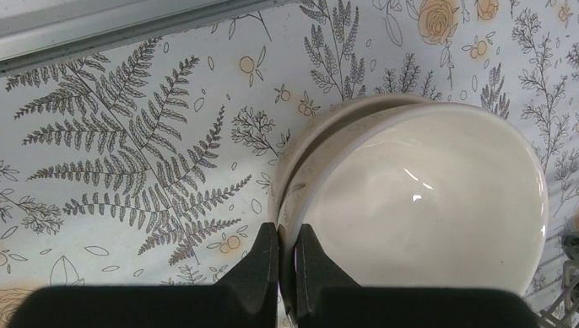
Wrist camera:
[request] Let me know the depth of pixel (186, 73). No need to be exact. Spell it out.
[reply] eight inches
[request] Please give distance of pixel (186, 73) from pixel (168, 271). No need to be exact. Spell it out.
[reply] five inches
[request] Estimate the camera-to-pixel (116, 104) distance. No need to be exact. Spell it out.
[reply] seven inches
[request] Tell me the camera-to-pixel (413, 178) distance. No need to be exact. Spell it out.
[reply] seven inches
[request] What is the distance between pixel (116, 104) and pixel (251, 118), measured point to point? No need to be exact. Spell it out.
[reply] three inches
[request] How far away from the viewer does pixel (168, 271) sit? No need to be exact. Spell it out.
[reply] nine inches
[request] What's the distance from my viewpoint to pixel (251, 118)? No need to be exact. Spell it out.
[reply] eight inches
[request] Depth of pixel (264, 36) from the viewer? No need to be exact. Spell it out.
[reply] eight inches
